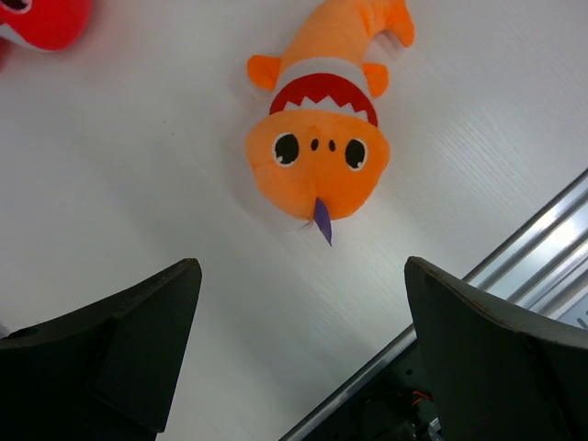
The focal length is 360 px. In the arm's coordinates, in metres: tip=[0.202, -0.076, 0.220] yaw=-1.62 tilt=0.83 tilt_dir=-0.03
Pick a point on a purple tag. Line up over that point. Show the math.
Purple tag: at (322, 213)
Where the gripper would land: (309, 231)
Gap right in the picture ≈ 0.011 m
Gap up in the picture ≈ 0.020 m
Picture right, in the arm's axes = (cos(yaw), sin(yaw)) = (cos(-1.62), sin(-1.62)) = (-0.049, -0.999)
Picture up, in the arm's axes = (-sin(yaw), cos(yaw)) = (0.999, -0.049)
Move = gap right × picture right + gap up × picture up = 0.011 × (-0.049, -0.999) + 0.020 × (0.999, -0.049) = (0.019, -0.012) m
Goal = tip + move = (0.202, -0.076) + (0.019, -0.012) = (0.221, -0.088) m
Length of the move = √(0.019² + (-0.012)²) = 0.022 m
Lined up before moving (within 0.02 m)? 0.022 ≥ 0.02, so no
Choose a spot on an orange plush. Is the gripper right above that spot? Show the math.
Orange plush: at (319, 151)
Where the gripper would land: (309, 231)
Gap right in the picture ≈ 0.010 m
Gap up in the picture ≈ 0.065 m
Picture right, in the arm's axes = (cos(yaw), sin(yaw)) = (cos(-1.62), sin(-1.62)) = (-0.049, -0.999)
Picture up, in the arm's axes = (-sin(yaw), cos(yaw)) = (0.999, -0.049)
Move = gap right × picture right + gap up × picture up = 0.010 × (-0.049, -0.999) + 0.065 × (0.999, -0.049) = (0.064, -0.013) m
Goal = tip + move = (0.202, -0.076) + (0.064, -0.013) = (0.266, -0.089) m
Length of the move = √(0.064² + (-0.013)²) = 0.065 m
Lined up (within 0.02 m)? 0.065 ≥ 0.02, so no
